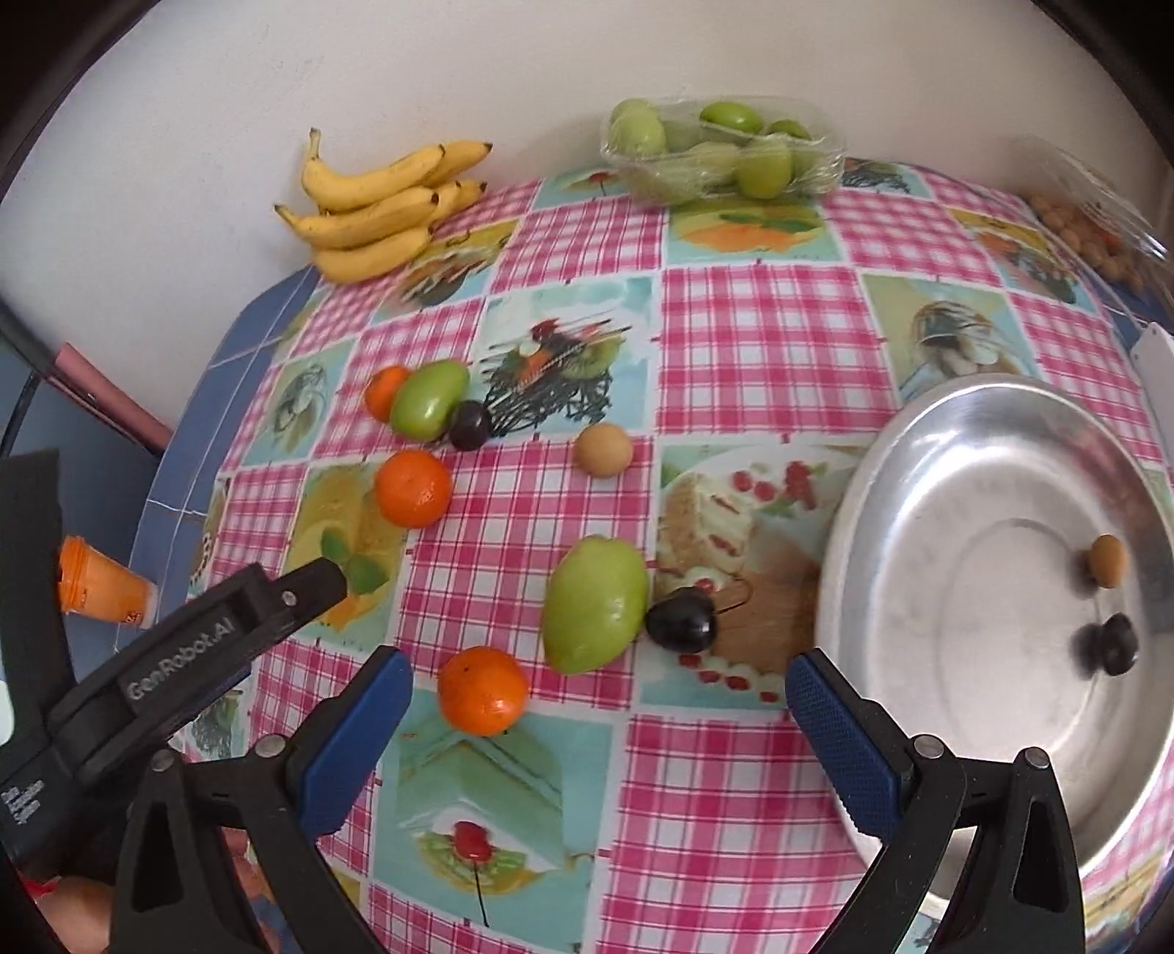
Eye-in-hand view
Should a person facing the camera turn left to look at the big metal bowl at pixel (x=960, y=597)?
yes
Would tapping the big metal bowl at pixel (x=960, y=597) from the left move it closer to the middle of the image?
no
